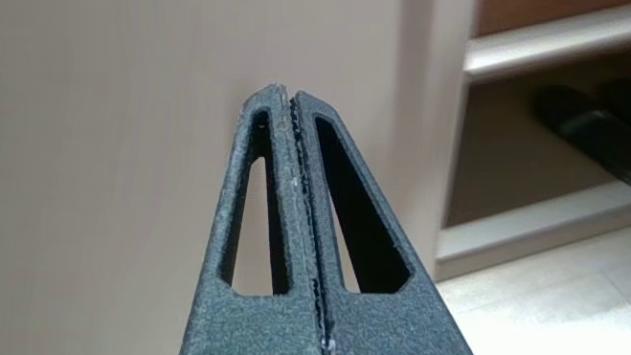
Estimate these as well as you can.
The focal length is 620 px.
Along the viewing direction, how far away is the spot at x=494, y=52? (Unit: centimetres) 79.4 centimetres
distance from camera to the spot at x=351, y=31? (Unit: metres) 0.549 metres
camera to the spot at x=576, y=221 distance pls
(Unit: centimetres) 109.7 centimetres
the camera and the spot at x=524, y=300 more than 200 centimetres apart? nope
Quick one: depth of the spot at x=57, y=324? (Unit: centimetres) 63.5 centimetres
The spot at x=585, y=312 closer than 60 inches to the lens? yep
